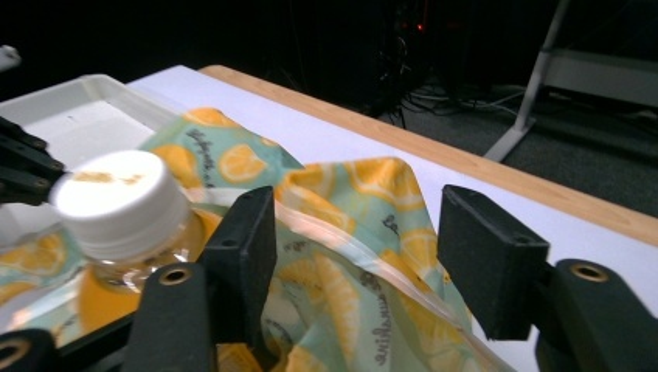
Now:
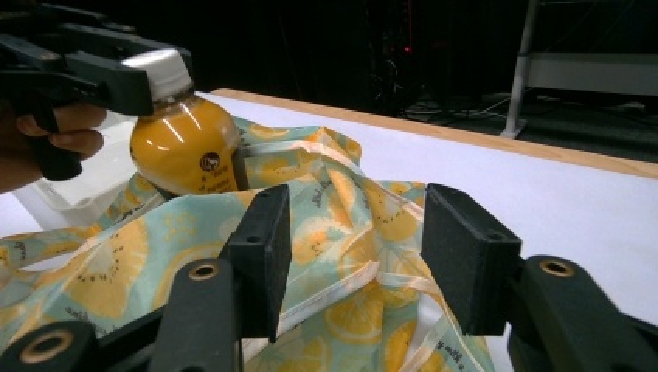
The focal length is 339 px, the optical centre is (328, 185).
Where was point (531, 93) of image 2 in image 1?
[545, 91]
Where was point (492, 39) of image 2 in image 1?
[513, 27]
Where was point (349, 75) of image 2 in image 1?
[357, 51]
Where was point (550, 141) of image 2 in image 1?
[557, 145]
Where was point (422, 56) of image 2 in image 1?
[435, 37]
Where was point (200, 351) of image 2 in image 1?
on the gripper
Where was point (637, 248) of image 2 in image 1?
out of view
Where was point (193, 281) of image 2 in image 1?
on the gripper
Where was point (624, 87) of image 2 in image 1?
[646, 98]
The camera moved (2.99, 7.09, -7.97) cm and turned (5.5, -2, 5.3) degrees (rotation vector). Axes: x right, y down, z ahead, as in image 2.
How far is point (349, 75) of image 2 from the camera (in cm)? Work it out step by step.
In image 1: (357, 51)
Lens distortion: small
With the camera's turn undone = (357, 51) rotated by (-5.5, 2, -5.3) degrees = (357, 84)
Disparity in y = 84 - 75 = 9 px, too small to triangulate
Depth ~ 169.8 cm
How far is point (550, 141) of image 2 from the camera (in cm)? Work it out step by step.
In image 1: (557, 145)
Lens distortion: small
With the camera's turn undone = (557, 145) rotated by (-5.5, 2, -5.3) degrees = (569, 155)
Disparity in x = 569 - 550 = 19 px
Pixels from centre = 569 - 328 = 241 px
Depth = (focal length * move right - pixels from centre * move ahead) / disparity = (339 * 2.99 - 241 * (-7.97)) / 19 = (1013.61 - (-1920.77)) / 19 = 2934.38 / 19 = 154.4 cm
